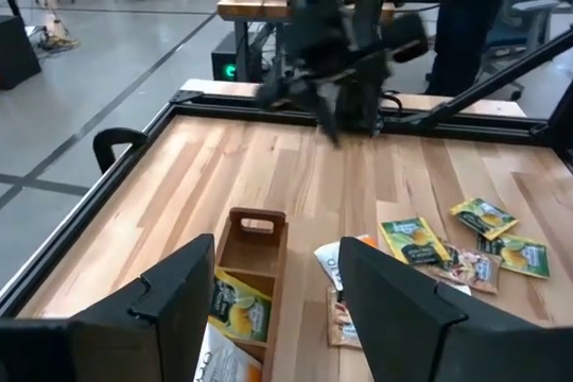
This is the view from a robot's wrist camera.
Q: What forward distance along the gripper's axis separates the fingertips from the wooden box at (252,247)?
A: 30 centimeters
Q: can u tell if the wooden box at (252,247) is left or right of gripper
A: Left
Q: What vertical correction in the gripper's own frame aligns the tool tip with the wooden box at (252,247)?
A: Down 16 centimeters
